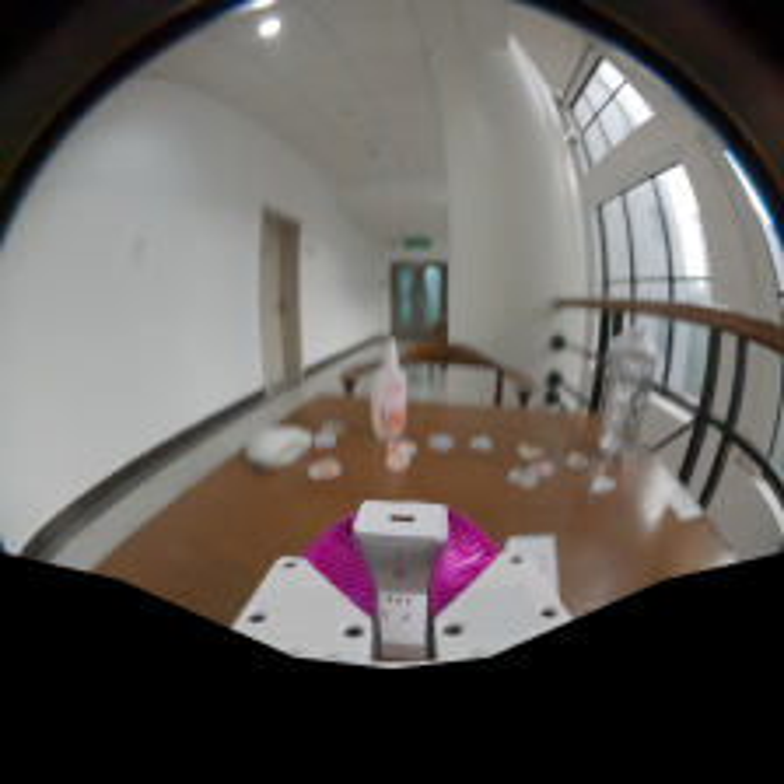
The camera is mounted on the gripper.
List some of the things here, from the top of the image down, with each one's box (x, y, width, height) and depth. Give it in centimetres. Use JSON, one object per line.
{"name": "clear plastic bottle", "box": [598, 326, 60, 132], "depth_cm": 34.0}
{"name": "white bottle", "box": [371, 340, 35, 101], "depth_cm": 46.1}
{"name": "wooden chair", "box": [340, 343, 192, 67], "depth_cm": 117.0}
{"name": "white computer mouse", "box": [245, 424, 70, 45], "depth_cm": 39.0}
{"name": "white card", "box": [504, 536, 56, 59], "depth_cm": 19.8}

